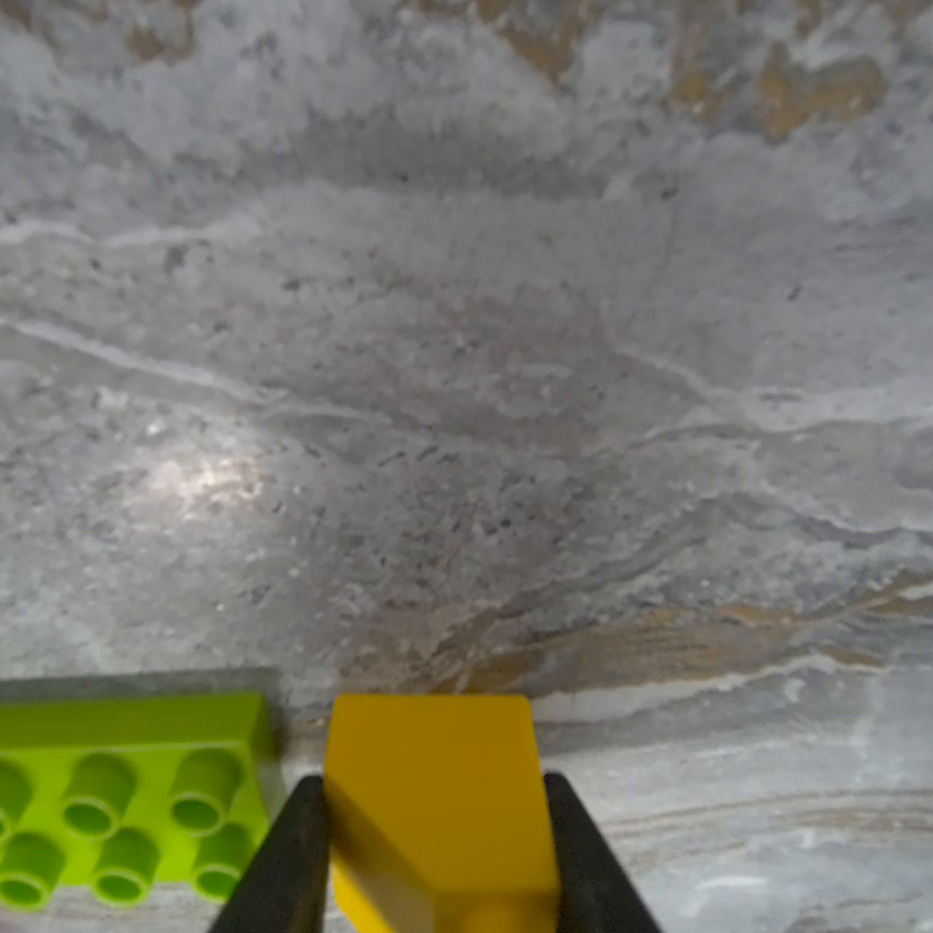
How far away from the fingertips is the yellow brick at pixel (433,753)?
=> 1.4 cm.
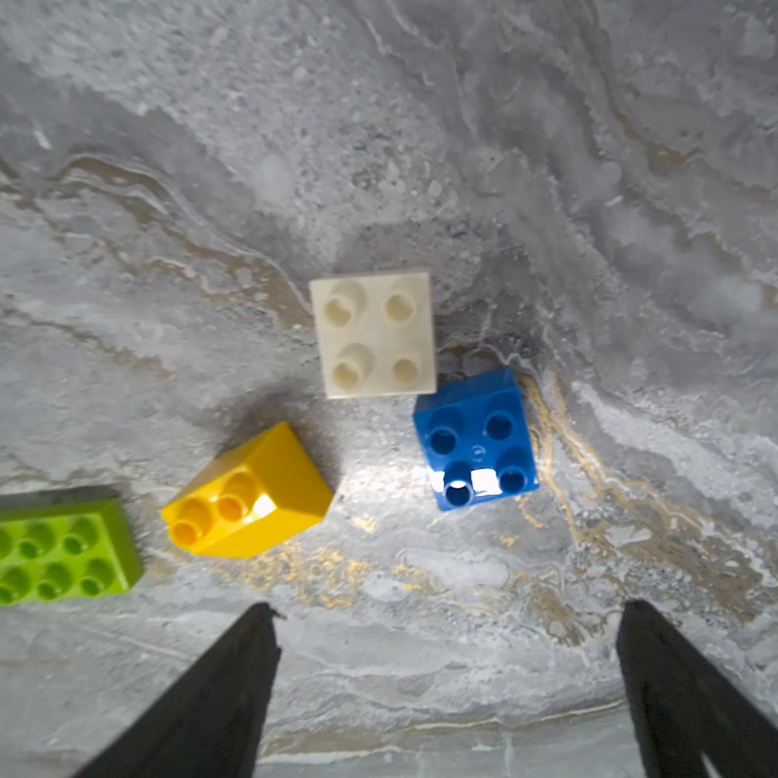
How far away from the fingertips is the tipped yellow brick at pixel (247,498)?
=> 6.8 cm.
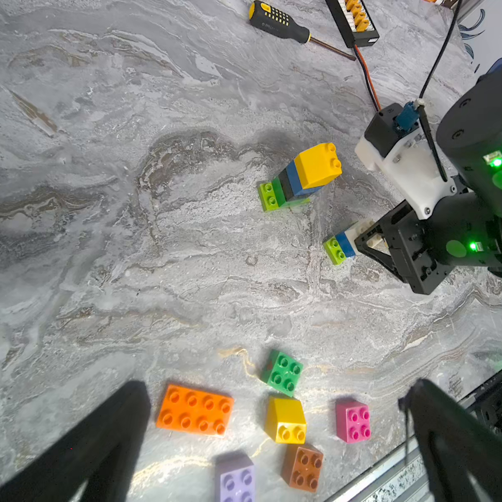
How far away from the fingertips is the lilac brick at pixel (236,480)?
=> 21.7 cm.
